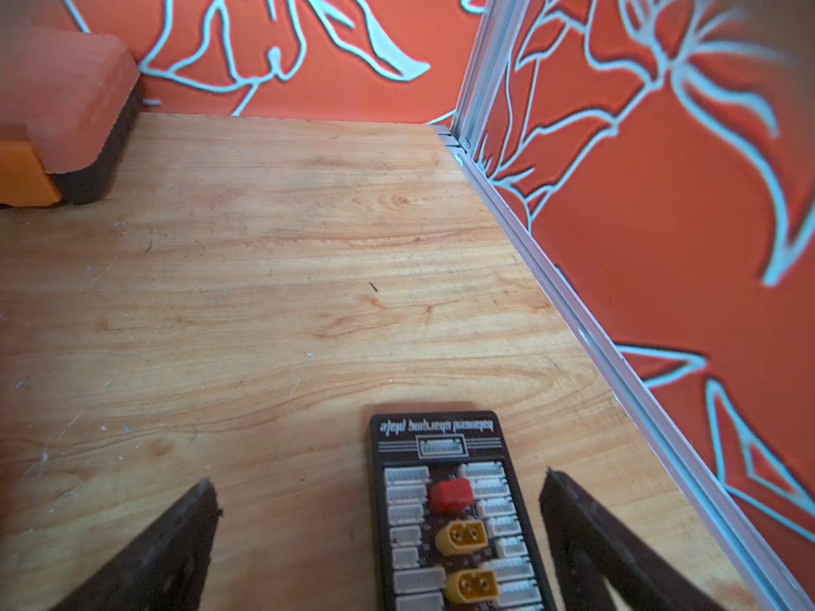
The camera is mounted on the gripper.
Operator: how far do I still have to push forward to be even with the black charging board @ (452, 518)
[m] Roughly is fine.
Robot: About 0.03 m along the axis.
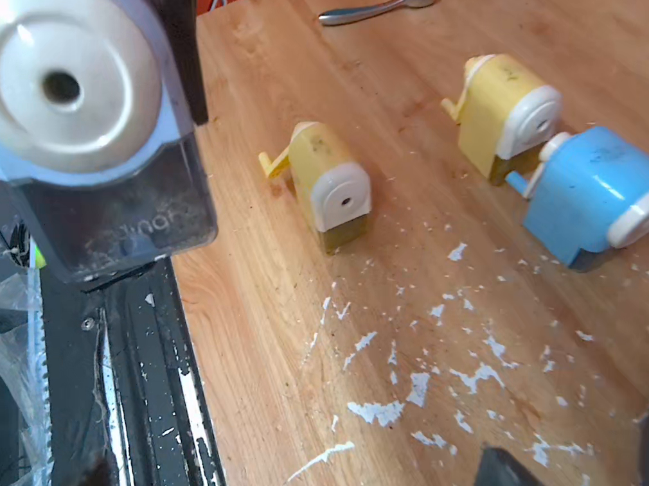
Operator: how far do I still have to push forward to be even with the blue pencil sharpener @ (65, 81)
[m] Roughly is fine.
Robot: About 0.05 m along the axis.
